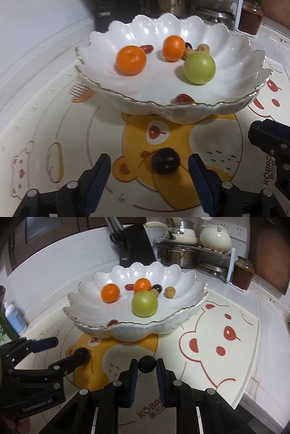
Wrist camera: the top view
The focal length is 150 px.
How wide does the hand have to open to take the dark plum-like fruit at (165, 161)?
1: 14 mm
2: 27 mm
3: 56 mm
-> 2
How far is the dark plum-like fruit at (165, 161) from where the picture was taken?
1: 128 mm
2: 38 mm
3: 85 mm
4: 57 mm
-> 1
